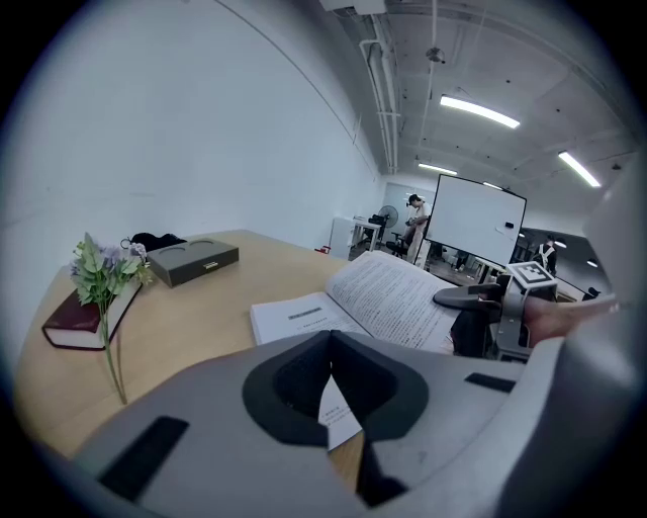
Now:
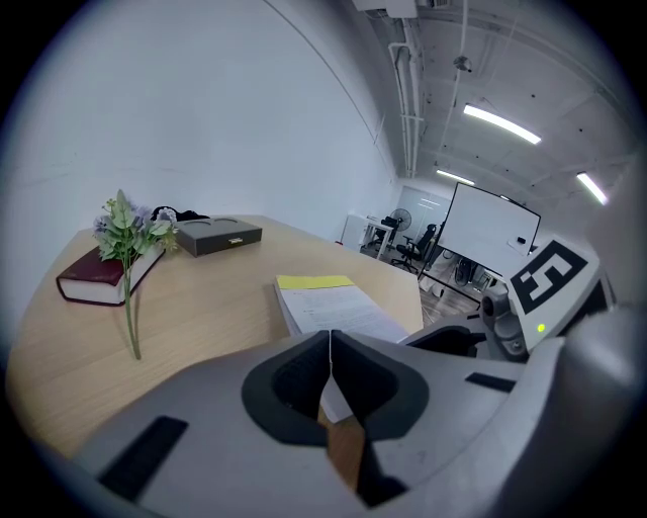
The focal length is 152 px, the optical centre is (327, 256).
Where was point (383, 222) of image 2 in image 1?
[370, 220]
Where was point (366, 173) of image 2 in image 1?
[348, 174]
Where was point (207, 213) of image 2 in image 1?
[185, 235]
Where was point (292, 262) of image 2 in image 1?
[272, 281]
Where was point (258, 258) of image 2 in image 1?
[238, 279]
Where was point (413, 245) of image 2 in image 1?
[403, 240]
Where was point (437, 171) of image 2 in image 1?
[419, 165]
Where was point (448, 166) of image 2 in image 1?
[429, 158]
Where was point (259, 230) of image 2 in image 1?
[235, 249]
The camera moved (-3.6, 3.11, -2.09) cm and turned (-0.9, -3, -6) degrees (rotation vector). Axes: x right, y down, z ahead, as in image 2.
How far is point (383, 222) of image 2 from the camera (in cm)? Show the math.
In image 1: (370, 220)
Lens distortion: small
Corrected for the turn = (370, 220) rotated by (0.9, 3, 6) degrees = (383, 222)
Shift in x = 383 - 383 = 0 px, too small to triangulate
Depth ≈ 413.2 cm
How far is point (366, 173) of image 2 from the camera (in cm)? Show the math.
In image 1: (348, 174)
Lens distortion: too large to triangulate
Depth ≈ 234.1 cm
